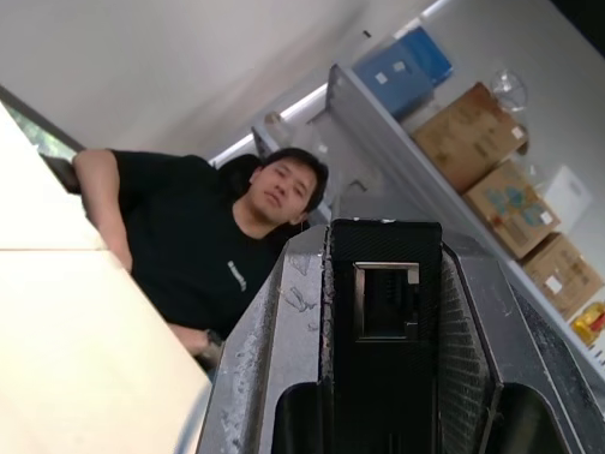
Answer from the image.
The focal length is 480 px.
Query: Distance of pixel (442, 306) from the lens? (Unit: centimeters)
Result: around 8.3 cm
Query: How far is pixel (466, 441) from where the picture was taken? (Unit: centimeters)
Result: around 6.9 cm
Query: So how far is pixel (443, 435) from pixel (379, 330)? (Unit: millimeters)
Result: around 21 mm
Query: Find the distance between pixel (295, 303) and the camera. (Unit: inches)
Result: around 2.9 in
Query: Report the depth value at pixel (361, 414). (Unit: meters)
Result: around 0.085 m
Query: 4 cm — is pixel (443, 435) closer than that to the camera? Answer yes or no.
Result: no
